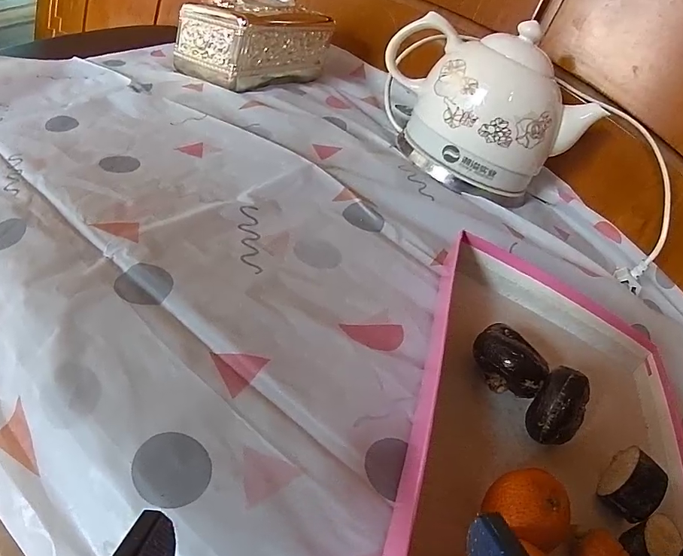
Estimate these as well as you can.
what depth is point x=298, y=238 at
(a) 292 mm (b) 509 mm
(a)
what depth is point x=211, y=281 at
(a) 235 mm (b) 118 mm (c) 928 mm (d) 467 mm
(a)
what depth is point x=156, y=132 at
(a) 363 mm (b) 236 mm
(a)
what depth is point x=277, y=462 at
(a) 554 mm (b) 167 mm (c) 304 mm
(b)
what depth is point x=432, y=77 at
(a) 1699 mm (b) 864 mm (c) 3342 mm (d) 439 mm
(d)
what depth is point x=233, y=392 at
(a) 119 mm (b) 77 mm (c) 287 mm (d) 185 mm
(d)
